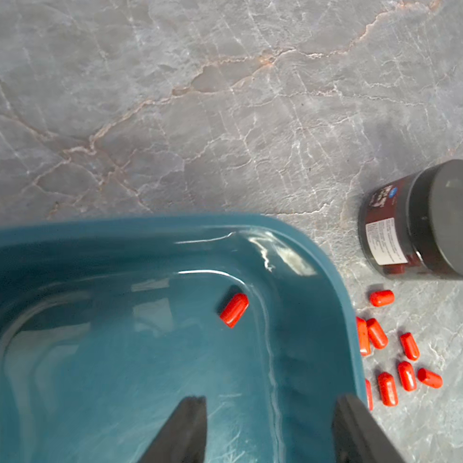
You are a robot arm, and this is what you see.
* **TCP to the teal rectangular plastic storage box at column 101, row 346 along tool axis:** 5 centimetres
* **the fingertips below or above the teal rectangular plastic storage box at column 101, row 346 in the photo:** below
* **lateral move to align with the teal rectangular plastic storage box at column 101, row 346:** left 8 centimetres
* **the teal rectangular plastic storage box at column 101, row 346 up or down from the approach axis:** down
